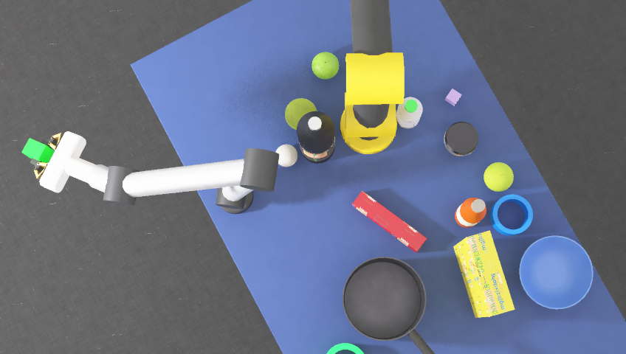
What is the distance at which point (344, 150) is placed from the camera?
8.911 ft

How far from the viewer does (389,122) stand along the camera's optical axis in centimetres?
251.7

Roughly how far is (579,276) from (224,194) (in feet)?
2.938

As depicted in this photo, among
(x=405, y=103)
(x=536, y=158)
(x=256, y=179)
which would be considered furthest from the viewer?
(x=536, y=158)

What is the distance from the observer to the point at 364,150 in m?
2.681

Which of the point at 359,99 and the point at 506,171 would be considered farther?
the point at 506,171

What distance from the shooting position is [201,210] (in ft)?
11.447

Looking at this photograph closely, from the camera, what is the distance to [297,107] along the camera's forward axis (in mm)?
2660

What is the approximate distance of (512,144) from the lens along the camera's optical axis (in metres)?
2.708

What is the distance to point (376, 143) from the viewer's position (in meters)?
2.681

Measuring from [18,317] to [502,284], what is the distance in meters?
1.753

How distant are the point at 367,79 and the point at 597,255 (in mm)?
1550

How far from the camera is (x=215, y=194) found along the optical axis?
8.885 ft

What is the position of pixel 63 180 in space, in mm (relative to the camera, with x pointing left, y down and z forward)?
(551, 7, 2368)

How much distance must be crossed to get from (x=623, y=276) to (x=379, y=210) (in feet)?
3.790

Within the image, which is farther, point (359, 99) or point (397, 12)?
point (397, 12)

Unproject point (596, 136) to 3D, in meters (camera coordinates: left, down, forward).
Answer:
(-0.926, -0.131, 3.493)

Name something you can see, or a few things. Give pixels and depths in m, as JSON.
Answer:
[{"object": "bottle", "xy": [409, 113], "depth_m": 2.604}, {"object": "can", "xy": [461, 139], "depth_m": 2.678}]
